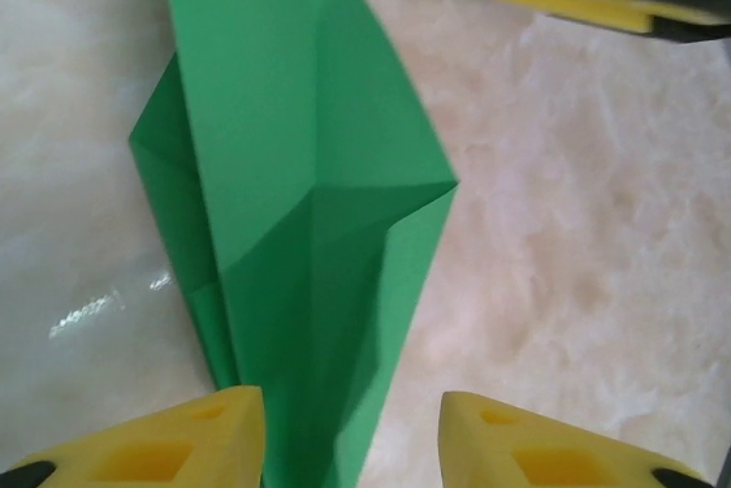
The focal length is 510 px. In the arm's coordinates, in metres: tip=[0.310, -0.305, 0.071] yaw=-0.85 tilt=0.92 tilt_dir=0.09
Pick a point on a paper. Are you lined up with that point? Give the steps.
Paper: pixel (299, 236)
Spot straight below the gripper: (220, 393)
Error right in the image: about 0.019 m
Error up in the image: about 0.044 m
Image right, in the arm's axes = (cos(yaw), sin(yaw)) = (cos(-0.85), sin(-0.85)) = (0.660, -0.751)
Image up, in the arm's axes = (-sin(yaw), cos(yaw)) = (0.751, 0.660)
Move = error right * image right + error up * image up = 0.019 * (0.660, -0.751) + 0.044 * (0.751, 0.660) = (0.046, 0.015) m
Goal = tip + move = (0.310, -0.305) + (0.046, 0.015) = (0.356, -0.290) m
Distance to move = sqrt(0.046^2 + 0.015^2) = 0.048 m
Lined up (within 0.02 m)? 0.048 >= 0.02, so no
